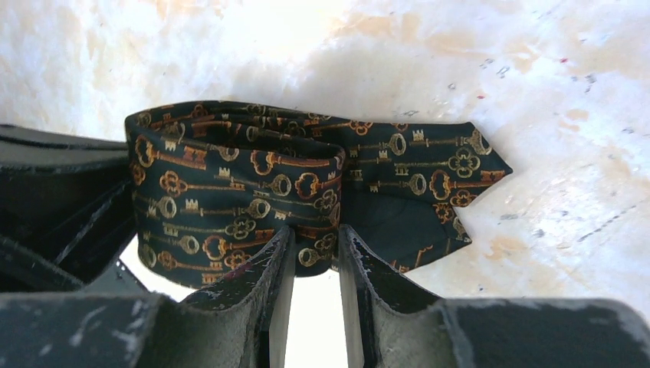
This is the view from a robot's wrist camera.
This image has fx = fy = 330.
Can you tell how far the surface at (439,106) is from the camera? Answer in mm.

140

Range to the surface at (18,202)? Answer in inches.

4.8

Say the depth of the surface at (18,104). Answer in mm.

287

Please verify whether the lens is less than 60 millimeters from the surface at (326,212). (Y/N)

N

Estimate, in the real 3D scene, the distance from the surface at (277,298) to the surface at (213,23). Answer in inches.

6.2

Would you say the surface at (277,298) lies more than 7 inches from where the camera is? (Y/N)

N

